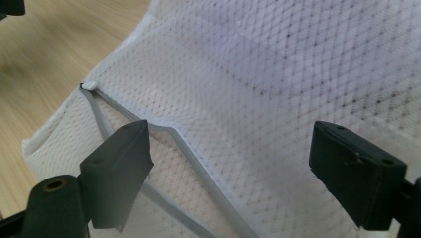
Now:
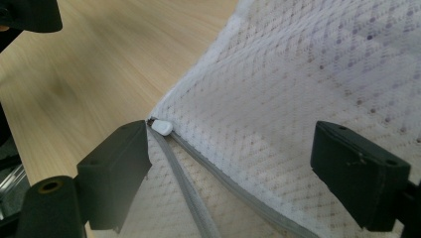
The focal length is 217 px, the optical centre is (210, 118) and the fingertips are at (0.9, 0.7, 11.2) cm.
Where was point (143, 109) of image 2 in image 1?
[79, 79]
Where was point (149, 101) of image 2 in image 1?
[84, 73]
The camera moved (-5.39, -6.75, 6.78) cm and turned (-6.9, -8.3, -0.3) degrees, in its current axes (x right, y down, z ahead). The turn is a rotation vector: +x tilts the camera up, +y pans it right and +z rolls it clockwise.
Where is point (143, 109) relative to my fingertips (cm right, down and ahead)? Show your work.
In image 1: (79, 79)
Lens distortion: small
With the camera's turn undone = (79, 79) rotated by (6.9, 8.3, 0.3) degrees = (116, 55)
Disparity in y = 55 - 109 = -54 px
Pixels from centre = 55 - 118 = -63 px
Depth = (focal length · move down - pixels from centre · move ahead) / disparity = (217 · (-6.75) - (-63) · 6.78) / (-54) = (-1464.75 - (-427.14)) / (-54) = -1037.61 / (-54) = 19.2 cm
Right of the camera = (x - centre x) · depth / focal length = (143 - 210) · 19.2 / 217 = -5.9 cm
Down from the camera = (y - centre y) · depth / focal length = (109 - 118) · 19.2 / 217 = -0.8 cm
Offset = (right, down, depth) - fingertips = (-5.9, -0.8, 19.2) - (0.9, 0.7, 11.2) = (-6.8, -1.5, 8.0) cm
If I closed now, would that point be between the fingertips? no
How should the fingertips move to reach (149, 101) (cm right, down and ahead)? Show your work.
In image 1: (84, 73)
Lens distortion: small
With the camera's turn undone = (84, 73) rotated by (6.9, 8.3, 0.3) degrees = (120, 49)
Disparity in y = 49 - 101 = -52 px
Pixels from centre = 49 - 118 = -69 px
Depth = (focal length · move down - pixels from centre · move ahead) / disparity = (217 · (-6.75) - (-69) · 6.78) / (-52) = (-1464.75 - (-467.82)) / (-52) = -996.93 / (-52) = 19.2 cm
Right of the camera = (x - centre x) · depth / focal length = (149 - 210) · 19.2 / 217 = -5.4 cm
Down from the camera = (y - centre y) · depth / focal length = (101 - 118) · 19.2 / 217 = -1.5 cm
Offset = (right, down, depth) - fingertips = (-5.4, -1.5, 19.2) - (0.9, 0.7, 11.2) = (-6.3, -2.2, 8.0) cm
If I closed now, would that point be between the fingertips? no
